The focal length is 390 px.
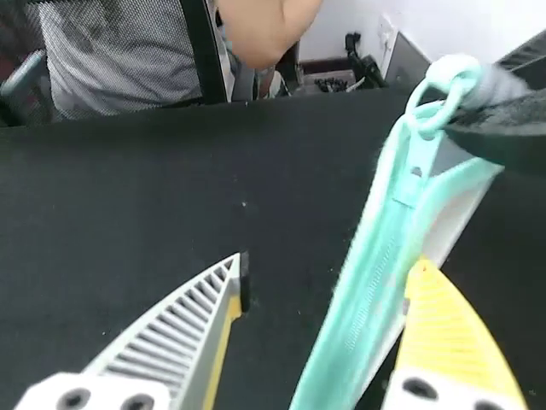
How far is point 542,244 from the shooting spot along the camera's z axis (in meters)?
0.371

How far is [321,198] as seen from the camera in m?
0.411

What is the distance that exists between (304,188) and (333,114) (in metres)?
0.130

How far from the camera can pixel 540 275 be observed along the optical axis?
1.155 feet

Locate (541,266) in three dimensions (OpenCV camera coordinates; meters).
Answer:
(0.255, 0.060, 0.358)

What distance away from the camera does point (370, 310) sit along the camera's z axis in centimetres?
15.3

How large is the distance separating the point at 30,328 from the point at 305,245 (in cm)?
25.2

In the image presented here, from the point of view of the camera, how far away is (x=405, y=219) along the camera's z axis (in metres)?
0.146

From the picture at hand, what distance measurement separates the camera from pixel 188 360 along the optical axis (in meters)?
0.086

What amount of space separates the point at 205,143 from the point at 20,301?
248mm

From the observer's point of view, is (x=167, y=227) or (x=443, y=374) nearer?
(x=443, y=374)

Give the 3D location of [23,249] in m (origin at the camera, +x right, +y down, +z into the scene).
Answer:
(-0.236, 0.048, 0.381)

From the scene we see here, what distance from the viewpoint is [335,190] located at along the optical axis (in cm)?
41.8

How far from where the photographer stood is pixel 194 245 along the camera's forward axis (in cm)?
37.9

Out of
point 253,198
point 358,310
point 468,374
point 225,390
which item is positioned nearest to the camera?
point 468,374

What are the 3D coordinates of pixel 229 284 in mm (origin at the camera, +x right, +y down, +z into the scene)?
(-10, 25, 115)

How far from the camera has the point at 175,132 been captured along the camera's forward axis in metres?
0.481

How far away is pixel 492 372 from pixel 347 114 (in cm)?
44.4

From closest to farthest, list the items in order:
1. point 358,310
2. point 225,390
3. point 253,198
1. point 358,310
2. point 225,390
3. point 253,198

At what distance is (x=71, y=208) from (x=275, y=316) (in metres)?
0.244

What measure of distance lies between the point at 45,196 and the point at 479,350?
0.444m

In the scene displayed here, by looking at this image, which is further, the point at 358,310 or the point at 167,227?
the point at 167,227
